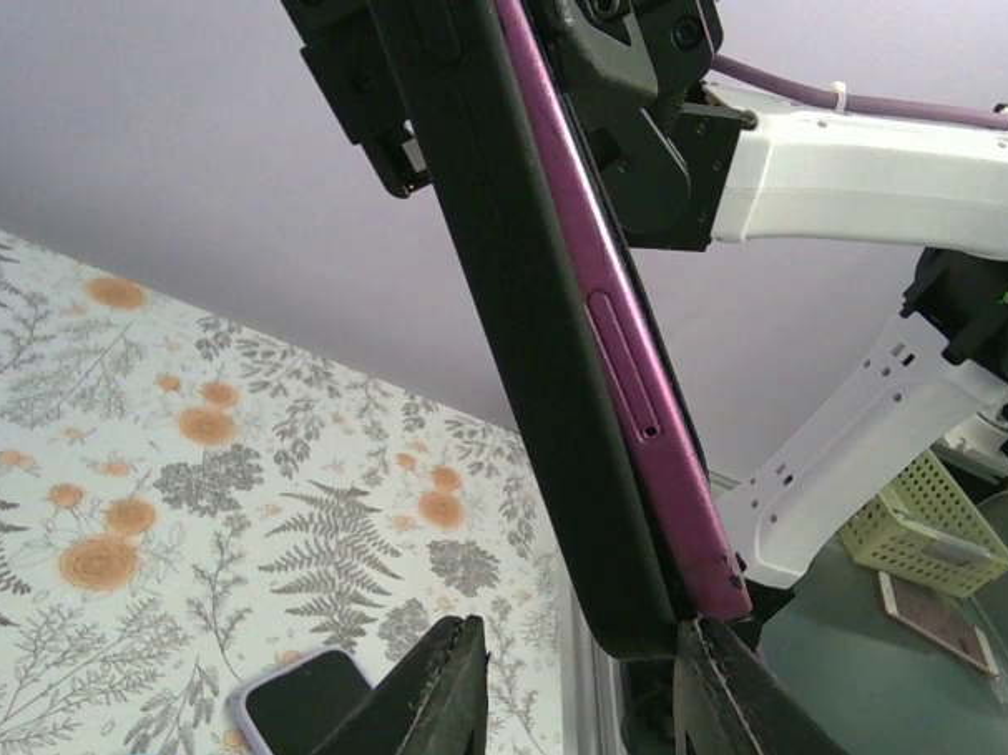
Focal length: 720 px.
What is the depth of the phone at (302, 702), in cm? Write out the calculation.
True span ≈ 7.4 cm
Edges: (247, 740), (359, 665)
Span in the image = √((359 − 247)² + (740 − 665)²) = 135 px
Distance = focal length × true span / span in the image = 720 × 7.4 / 135 = 39.5 cm
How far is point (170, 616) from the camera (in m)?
0.428
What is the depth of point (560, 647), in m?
0.559
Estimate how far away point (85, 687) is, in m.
0.378
